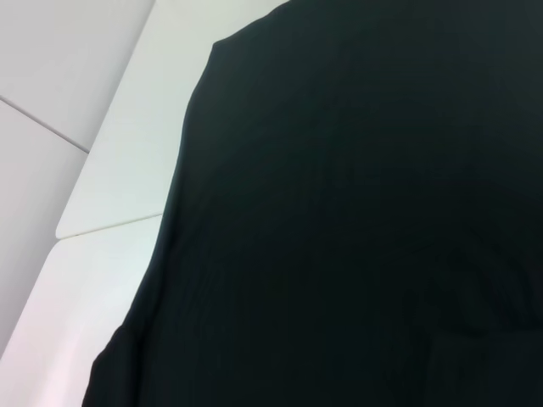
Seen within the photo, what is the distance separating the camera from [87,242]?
2.470ft

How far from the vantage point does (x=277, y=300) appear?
0.426 m

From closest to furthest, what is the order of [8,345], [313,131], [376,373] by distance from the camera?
[376,373]
[313,131]
[8,345]

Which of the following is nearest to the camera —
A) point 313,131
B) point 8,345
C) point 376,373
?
point 376,373

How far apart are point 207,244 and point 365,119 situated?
204 mm

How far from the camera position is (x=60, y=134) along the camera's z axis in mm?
927

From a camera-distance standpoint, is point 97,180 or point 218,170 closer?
point 218,170

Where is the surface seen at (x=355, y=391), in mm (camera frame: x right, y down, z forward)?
(51, 122, 339)

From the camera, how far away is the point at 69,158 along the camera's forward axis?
3.061ft

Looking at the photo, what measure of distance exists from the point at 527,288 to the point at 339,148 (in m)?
0.212

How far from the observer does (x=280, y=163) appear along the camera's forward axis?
51.6 centimetres

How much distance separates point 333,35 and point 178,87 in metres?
0.316

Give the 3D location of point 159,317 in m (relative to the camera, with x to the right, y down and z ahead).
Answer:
(-0.120, 0.115, 0.527)

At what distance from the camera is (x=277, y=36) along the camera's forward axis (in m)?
0.653

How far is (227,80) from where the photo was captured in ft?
2.251

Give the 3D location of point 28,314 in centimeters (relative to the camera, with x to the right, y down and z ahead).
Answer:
(-36.9, 16.2, 77.0)

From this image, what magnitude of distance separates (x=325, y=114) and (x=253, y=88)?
0.155 metres

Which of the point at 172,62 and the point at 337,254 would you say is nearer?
the point at 337,254

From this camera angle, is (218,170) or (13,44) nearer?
(218,170)

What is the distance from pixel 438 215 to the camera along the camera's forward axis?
36.0 centimetres

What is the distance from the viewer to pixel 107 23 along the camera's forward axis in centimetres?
102.9

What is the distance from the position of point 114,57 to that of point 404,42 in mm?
723

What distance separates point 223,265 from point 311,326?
0.136m
